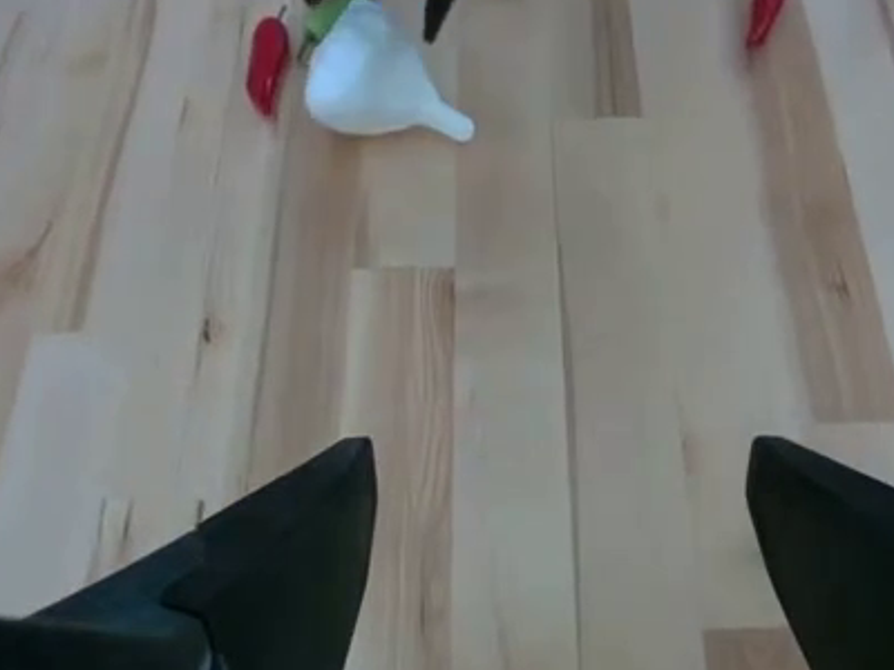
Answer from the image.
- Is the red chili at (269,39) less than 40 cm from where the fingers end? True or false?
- True.
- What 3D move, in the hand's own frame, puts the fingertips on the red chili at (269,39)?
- 11.9 cm to the left; 7.7 cm up; 27.5 cm forward.
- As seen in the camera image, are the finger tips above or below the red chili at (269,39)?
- Below.
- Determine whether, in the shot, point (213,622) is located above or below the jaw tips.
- Below.
